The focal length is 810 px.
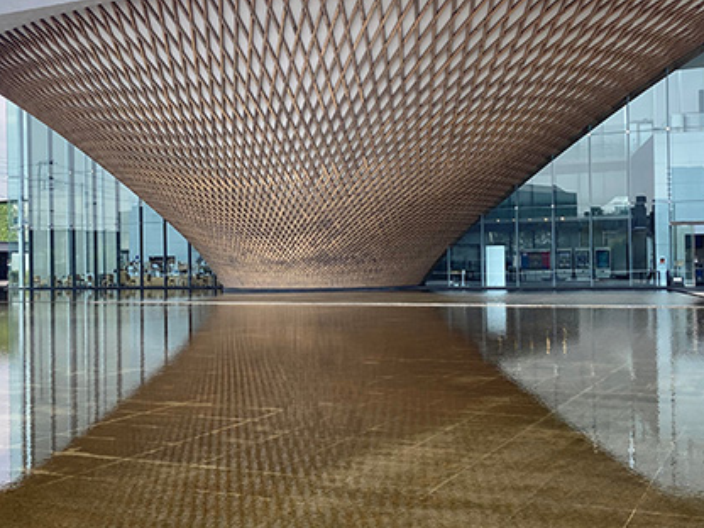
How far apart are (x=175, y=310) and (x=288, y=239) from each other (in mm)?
8197

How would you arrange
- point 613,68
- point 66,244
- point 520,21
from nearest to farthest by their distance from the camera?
point 520,21, point 613,68, point 66,244

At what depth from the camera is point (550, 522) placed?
3.58 metres

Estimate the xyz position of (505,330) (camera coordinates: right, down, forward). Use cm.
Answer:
(254, 111, 1374)

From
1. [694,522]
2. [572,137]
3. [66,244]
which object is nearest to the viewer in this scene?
[694,522]

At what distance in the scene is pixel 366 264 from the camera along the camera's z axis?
31.1m

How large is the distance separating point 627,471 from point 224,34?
16.5 m

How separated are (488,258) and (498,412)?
93.3ft

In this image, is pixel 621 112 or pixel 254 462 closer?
pixel 254 462

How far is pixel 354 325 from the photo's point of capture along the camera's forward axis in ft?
49.1

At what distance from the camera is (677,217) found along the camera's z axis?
30.3m

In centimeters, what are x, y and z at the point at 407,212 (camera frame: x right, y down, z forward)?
(186, -176, 2788)

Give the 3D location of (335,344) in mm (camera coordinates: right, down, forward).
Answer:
(-234, 1134, 11492)

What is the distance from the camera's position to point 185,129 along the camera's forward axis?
22.7 metres

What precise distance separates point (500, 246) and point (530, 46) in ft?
51.0

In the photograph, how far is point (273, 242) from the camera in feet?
95.0

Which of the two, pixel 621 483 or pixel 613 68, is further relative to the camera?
pixel 613 68

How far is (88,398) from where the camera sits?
22.8 ft

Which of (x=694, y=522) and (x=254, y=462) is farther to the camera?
(x=254, y=462)

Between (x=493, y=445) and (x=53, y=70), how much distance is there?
19.2 metres

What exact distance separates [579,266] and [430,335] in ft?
71.0

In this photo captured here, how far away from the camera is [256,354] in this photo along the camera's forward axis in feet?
34.0

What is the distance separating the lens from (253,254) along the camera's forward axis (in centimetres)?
3004
